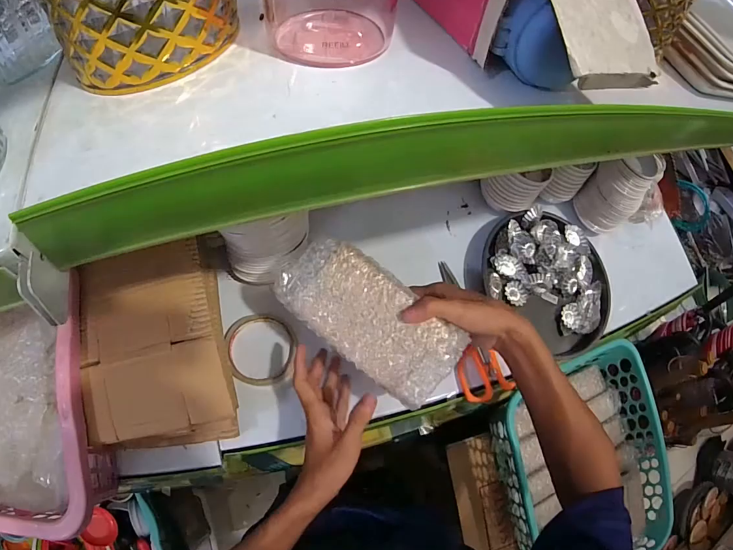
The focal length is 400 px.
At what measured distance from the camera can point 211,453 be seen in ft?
1.345

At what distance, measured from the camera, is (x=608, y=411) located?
638 millimetres

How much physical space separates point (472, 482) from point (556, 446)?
326 millimetres

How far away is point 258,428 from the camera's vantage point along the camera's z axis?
0.428 m

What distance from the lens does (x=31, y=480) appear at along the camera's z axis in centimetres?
27.5

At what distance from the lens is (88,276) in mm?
349

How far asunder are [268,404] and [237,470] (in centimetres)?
17.4

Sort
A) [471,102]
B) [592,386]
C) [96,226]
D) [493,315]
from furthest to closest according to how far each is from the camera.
[592,386] → [493,315] → [471,102] → [96,226]

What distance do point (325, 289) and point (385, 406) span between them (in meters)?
0.181

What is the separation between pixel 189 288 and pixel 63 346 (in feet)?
0.467

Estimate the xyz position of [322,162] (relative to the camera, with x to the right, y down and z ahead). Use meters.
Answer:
(-0.015, -0.041, 0.143)

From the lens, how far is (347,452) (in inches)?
13.29

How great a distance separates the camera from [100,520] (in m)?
0.498

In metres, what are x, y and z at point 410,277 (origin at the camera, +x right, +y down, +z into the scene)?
(0.058, 0.004, 0.535)

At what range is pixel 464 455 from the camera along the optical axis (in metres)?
0.640

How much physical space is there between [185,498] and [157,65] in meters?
1.080

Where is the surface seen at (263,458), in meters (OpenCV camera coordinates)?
(-0.144, 0.272, 0.532)

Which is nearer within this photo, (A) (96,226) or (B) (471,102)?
(A) (96,226)

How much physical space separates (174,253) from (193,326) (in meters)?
0.085

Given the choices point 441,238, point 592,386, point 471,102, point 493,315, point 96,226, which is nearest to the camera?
point 96,226

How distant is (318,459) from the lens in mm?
342

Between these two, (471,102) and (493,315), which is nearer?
(471,102)
